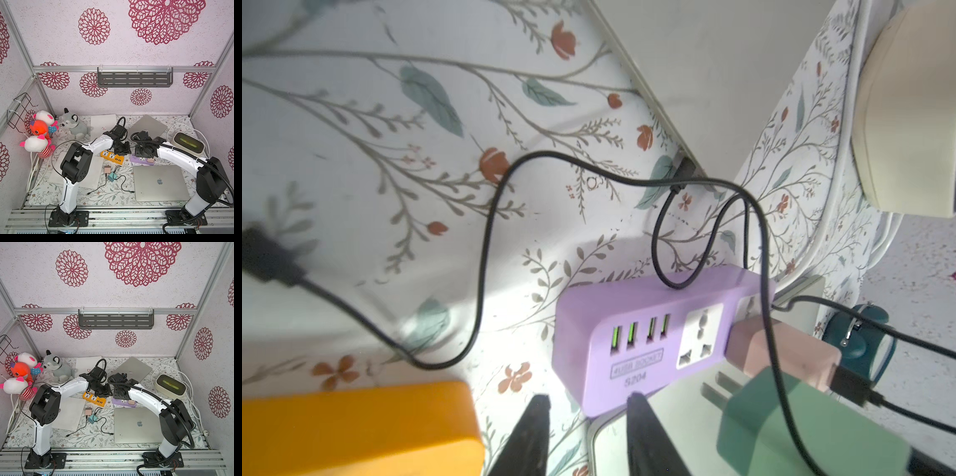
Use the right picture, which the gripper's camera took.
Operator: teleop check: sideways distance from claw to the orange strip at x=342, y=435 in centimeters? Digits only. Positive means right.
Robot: -7.7
